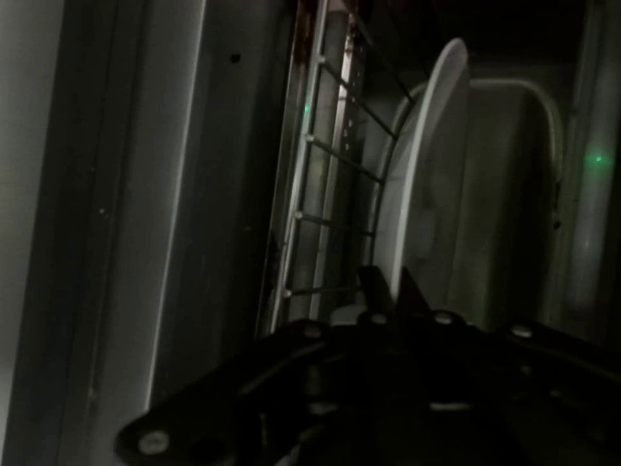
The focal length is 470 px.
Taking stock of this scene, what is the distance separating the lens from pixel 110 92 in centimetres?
14.6

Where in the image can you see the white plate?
(433, 169)

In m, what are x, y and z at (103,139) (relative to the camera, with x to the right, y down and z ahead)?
(-0.064, -0.029, 0.146)

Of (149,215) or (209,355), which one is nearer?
(149,215)

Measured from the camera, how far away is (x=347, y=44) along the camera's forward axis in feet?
0.79

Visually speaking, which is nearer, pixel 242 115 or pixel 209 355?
pixel 209 355

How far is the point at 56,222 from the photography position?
0.13m

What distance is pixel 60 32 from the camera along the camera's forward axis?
0.415 ft

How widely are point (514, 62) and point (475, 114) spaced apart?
0.125ft

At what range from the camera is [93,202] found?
0.14m

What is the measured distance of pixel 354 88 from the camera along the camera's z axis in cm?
25.1

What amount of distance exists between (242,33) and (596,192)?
0.536 ft

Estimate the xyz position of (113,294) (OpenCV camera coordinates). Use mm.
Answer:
(-65, 20, 155)

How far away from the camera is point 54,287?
13.5 centimetres

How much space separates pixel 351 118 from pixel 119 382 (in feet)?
0.57

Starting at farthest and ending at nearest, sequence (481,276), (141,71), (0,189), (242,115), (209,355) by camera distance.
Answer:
(481,276), (242,115), (209,355), (141,71), (0,189)

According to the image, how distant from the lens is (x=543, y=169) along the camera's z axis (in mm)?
307

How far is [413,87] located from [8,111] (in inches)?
10.63
